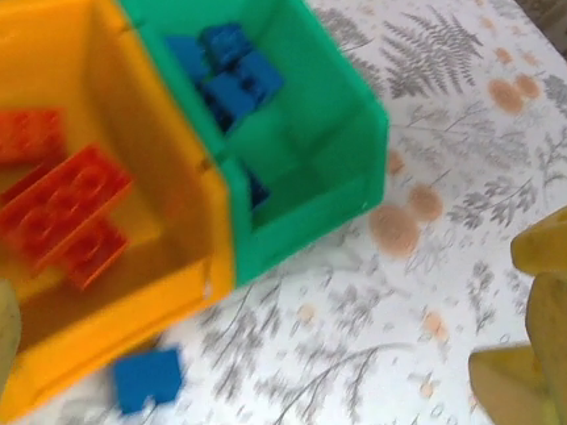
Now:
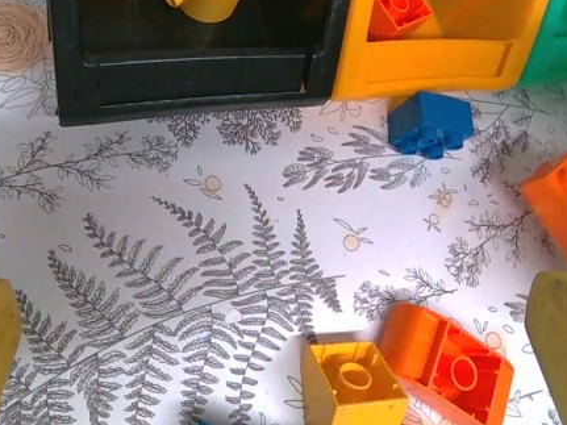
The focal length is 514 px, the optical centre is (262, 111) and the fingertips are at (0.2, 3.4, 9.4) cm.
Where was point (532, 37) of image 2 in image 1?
[228, 248]
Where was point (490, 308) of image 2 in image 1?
out of view
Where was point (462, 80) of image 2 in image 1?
[168, 320]
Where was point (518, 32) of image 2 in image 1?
[211, 249]
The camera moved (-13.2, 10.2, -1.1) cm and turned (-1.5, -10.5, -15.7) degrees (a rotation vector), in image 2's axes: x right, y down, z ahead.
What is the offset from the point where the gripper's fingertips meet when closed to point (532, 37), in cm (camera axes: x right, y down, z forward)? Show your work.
Same point in image 1: (228, 248)
Lens distortion: small
Corrected for the turn = (228, 248) rotated by (1.5, 10.5, 15.7) degrees = (287, 232)
Parallax in x = 287 - 532 = -245 px
Pixels from centre = 287 - 262 = 25 px
Depth = (focal length × move right - pixels from centre × move ahead) / parallax = (514 × (-13.2) - 25 × (-1.1)) / (-245) = (-6784.8 - (-27.5)) / (-245) = -6757.3 / (-245) = 27.6 cm
Right of the camera = (x - centre x) × depth / focal length = (532 - 262) × 27.6 / 514 = 14.5 cm
Down from the camera = (y - centre y) × depth / focal length = (37 - 111) × 27.6 / 514 = -4.0 cm
From the fingertips = (right, down, depth) - fingertips = (14.5, -4.0, 27.6) - (0.2, 3.4, 9.4) = (14.3, -7.4, 18.2) cm
Between the fingers? no
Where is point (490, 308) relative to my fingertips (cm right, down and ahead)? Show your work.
Same point in image 1: out of view, so can't triangulate
Depth by eye ≈ 25.9 cm
Right of the camera = (x - centre x) × depth / focal length = (490 - 262) × 25.9 / 514 = 11.5 cm
Down from the camera = (y - centre y) × depth / focal length = (308 - 111) × 25.9 / 514 = 9.9 cm
From the fingertips = (right, down, depth) - fingertips = (11.5, 9.9, 25.9) - (0.2, 3.4, 9.4) = (11.3, 6.5, 16.5) cm
Between the fingers? no
